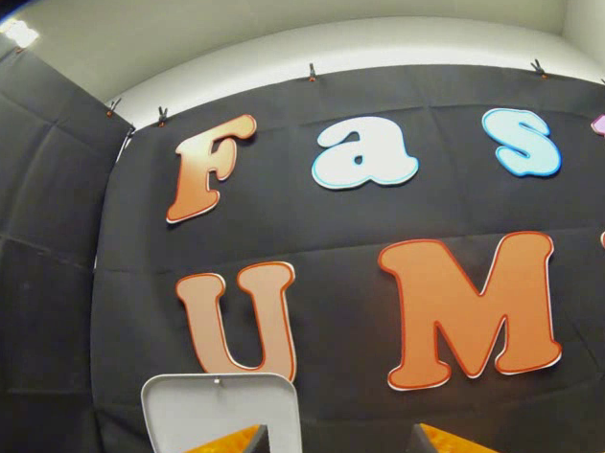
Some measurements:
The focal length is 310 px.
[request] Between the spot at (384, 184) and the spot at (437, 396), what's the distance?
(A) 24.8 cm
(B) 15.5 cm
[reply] A
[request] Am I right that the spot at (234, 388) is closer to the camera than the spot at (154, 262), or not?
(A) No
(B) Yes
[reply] B
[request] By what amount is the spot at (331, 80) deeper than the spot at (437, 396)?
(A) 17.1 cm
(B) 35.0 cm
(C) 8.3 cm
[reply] A
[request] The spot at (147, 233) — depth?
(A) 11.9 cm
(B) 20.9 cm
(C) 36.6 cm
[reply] C
